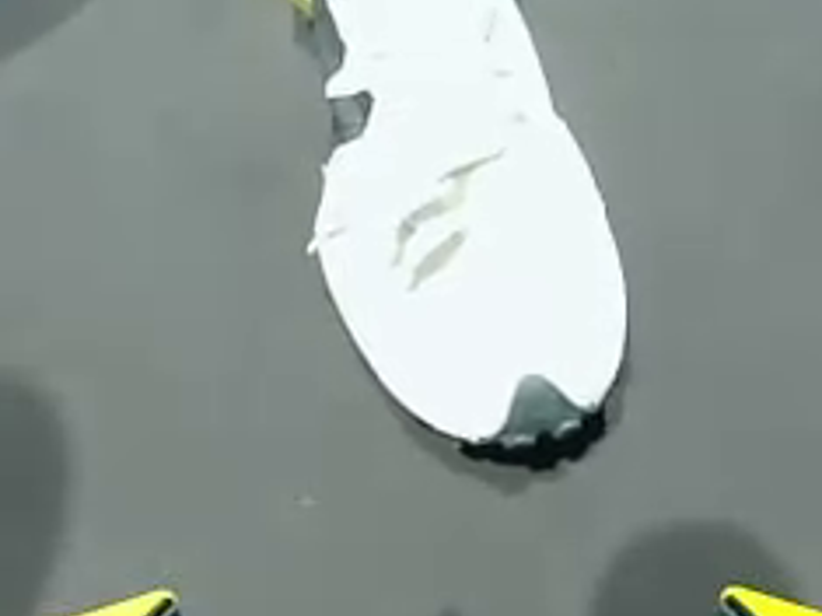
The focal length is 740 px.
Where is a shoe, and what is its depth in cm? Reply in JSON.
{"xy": [470, 260], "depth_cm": 23.8}
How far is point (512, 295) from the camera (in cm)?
23.1
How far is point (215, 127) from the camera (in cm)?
36.6
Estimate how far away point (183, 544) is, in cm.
27.0
